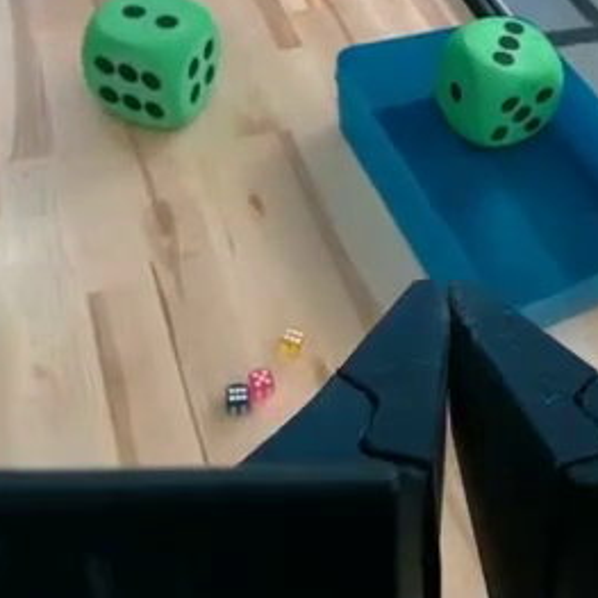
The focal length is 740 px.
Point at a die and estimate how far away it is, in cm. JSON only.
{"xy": [153, 37], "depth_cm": 53.5}
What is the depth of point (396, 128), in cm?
62.3
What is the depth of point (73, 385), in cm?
44.0
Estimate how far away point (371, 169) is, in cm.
57.1
